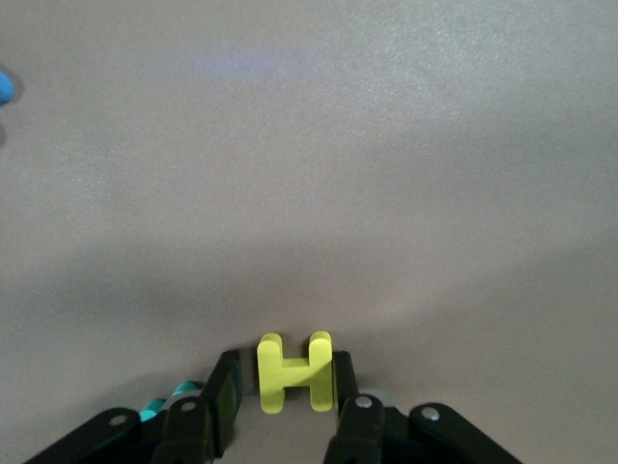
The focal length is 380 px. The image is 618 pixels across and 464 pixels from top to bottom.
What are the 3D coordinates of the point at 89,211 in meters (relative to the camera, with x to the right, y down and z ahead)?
(-0.087, -0.009, 0.146)

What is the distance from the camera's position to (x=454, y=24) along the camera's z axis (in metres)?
0.135

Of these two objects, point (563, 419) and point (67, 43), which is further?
point (563, 419)

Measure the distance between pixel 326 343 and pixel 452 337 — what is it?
5.3cm

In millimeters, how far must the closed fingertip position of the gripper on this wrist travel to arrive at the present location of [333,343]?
26

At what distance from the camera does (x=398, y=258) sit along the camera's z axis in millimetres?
149

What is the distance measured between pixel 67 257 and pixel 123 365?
5.0 centimetres

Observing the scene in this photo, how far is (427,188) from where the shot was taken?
5.67 inches

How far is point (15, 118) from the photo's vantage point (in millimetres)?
140

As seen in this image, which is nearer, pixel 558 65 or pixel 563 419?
pixel 558 65

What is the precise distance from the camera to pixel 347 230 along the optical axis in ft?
0.482

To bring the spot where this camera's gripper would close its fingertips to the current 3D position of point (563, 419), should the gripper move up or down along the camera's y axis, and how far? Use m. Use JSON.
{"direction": "down", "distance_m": 0.020}

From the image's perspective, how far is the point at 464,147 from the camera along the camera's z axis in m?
0.142

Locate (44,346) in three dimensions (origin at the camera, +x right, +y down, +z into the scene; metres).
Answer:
(-0.111, 0.047, 0.155)

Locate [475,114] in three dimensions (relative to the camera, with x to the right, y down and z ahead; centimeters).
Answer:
(6.2, -4.5, 14.0)

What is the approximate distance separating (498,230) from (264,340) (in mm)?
102

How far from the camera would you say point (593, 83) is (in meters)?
0.138

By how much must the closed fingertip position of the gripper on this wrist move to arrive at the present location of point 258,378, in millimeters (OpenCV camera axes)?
(-11, 1, -7)

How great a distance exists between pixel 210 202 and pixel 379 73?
8.0cm

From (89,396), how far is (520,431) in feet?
0.613

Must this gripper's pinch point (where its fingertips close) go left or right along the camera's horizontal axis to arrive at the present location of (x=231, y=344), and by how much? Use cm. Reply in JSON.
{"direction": "left", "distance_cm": 2.2}

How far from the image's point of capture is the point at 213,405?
0.119 meters

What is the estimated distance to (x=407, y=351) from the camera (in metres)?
0.155

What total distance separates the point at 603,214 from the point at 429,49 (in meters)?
0.094
